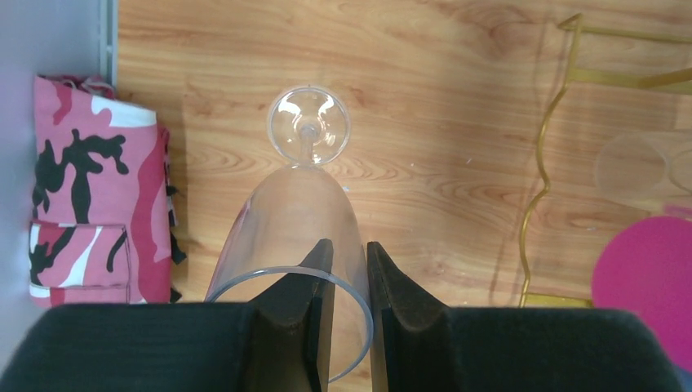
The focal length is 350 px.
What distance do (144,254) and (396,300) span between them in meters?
0.395

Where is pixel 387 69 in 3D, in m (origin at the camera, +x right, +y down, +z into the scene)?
(0.038, -0.143, 0.388)

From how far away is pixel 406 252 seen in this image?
16.72 inches

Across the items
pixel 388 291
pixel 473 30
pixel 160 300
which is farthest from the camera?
pixel 160 300

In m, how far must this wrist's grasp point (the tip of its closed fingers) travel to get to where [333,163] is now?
0.270

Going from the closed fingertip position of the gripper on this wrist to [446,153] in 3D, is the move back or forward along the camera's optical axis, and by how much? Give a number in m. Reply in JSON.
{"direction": "forward", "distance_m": 0.251}

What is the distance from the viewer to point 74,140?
1.187 ft

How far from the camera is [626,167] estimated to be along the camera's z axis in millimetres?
390

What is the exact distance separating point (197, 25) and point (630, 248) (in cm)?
45.0

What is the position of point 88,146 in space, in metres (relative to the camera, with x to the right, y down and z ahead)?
(-0.274, -0.055, 0.362)

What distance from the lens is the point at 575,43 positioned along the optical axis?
0.367 meters

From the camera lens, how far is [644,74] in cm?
37.2

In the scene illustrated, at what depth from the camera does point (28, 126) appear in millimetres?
371

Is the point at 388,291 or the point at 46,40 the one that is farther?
the point at 46,40

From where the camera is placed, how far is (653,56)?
1.207 feet

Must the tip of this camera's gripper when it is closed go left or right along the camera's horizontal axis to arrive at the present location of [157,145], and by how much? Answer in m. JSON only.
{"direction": "left", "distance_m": 0.207}

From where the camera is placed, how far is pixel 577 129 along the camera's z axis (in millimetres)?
386

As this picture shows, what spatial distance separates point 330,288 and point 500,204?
1.161 ft

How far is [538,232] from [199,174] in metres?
0.409

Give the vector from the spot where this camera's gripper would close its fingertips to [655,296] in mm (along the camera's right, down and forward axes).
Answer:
(169, 35, 43)

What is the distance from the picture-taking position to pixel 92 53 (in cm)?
43.0

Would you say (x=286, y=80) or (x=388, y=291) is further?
(x=286, y=80)

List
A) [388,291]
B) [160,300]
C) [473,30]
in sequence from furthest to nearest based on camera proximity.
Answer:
1. [160,300]
2. [473,30]
3. [388,291]

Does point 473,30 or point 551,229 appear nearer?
point 473,30

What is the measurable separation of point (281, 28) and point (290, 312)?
386 millimetres

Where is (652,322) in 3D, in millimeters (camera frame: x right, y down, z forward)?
(166, 68, 192)

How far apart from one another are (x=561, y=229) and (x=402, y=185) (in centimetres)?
19.1
